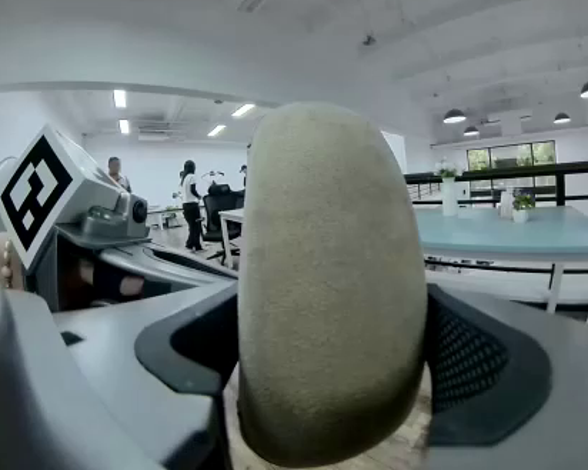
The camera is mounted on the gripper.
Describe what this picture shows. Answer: A large, rounded beige object fills the middle of a wide-angle view of a bright office, with people and furniture in the background.
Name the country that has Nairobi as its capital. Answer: Nairobi is the capital of Kenya.
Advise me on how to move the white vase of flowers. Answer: Keep it upright and grip it gently.
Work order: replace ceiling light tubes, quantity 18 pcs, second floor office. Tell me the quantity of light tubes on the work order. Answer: 18 pcs
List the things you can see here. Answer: There are a rounded beige object, a black-and-white square marker, a table, plants, people, a chair and ceiling lights.
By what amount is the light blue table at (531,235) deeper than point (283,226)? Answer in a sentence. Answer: The light blue table at (531,235) is farther from the camera than point (283,226) by 18.3 inches.
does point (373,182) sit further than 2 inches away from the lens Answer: Yes.
